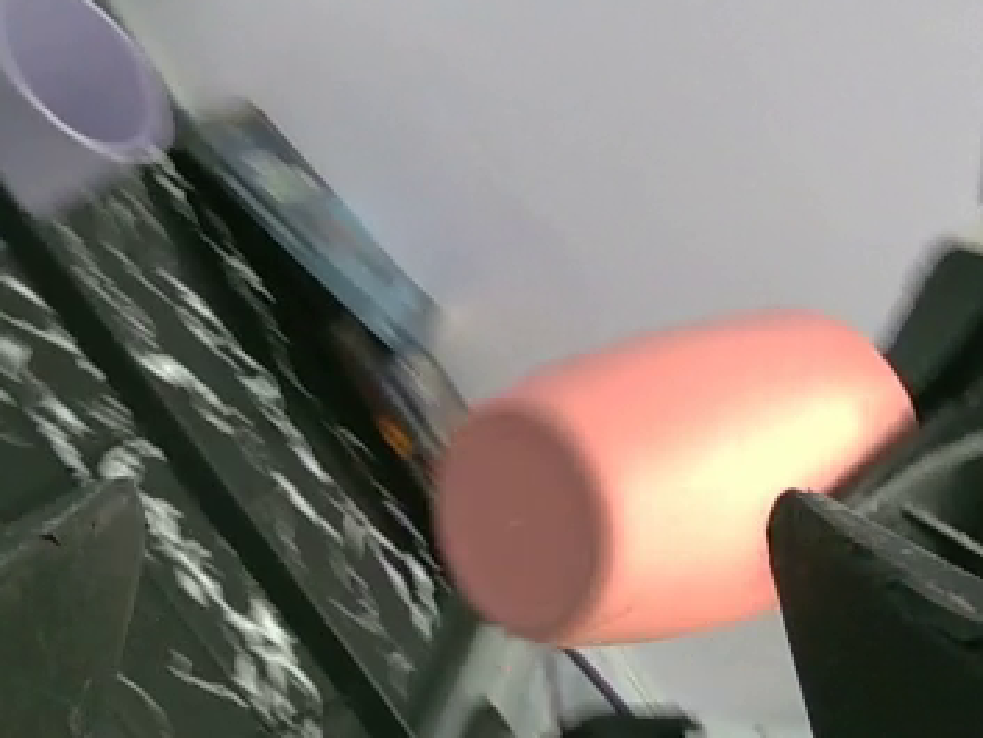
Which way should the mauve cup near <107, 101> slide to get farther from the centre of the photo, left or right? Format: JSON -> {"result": "left"}
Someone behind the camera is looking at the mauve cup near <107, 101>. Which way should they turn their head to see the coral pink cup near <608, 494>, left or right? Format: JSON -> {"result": "right"}
